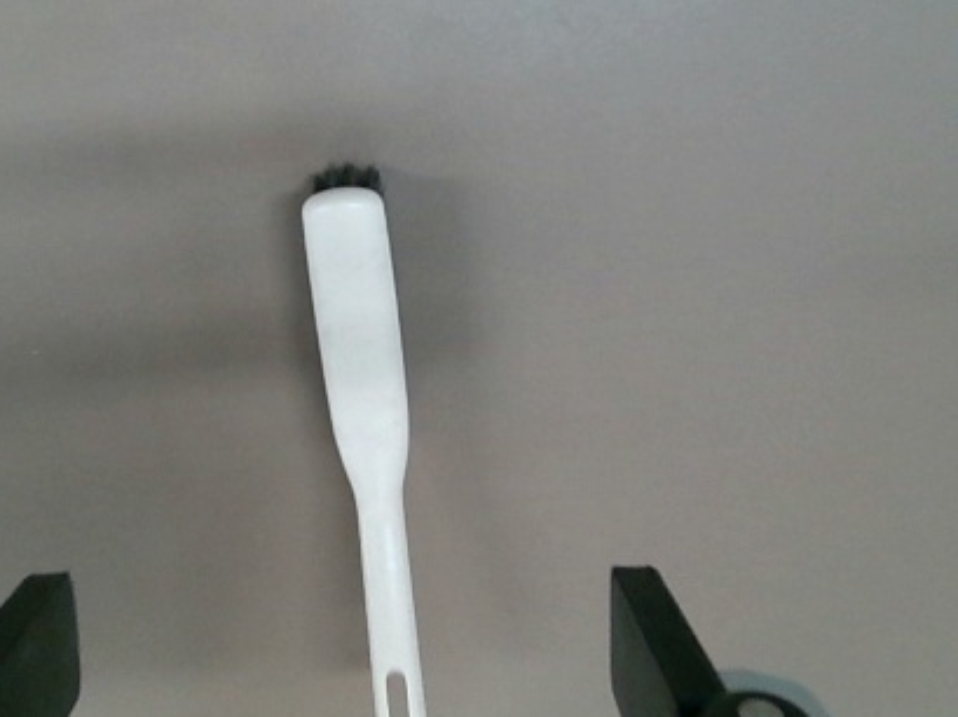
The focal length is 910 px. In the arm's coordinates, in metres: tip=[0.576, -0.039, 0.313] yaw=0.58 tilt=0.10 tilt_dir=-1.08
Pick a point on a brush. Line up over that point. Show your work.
Brush: pixel (347, 251)
Spot straight below the gripper: (380, 260)
Offset right in the picture ≈ -0.015 m
Offset up in the picture ≈ 0.005 m
Picture right, in the arm's axes = (cos(yaw), sin(yaw)) = (cos(0.58), sin(0.58)) = (0.836, 0.548)
Picture up, in the arm's axes = (-sin(yaw), cos(yaw)) = (-0.548, 0.836)
Move = offset right × picture right + offset up × picture up = -0.015 × (0.836, 0.548) + 0.005 × (-0.548, 0.836) = (-0.015, -0.004) m
Goal = tip + move = (0.576, -0.039) + (-0.015, -0.004) = (0.561, -0.043) m
Distance to move = √((-0.015)² + (-0.004)²) = 0.016 m
Already lined up (within 0.02 m)? 0.016 < 0.02, so yes
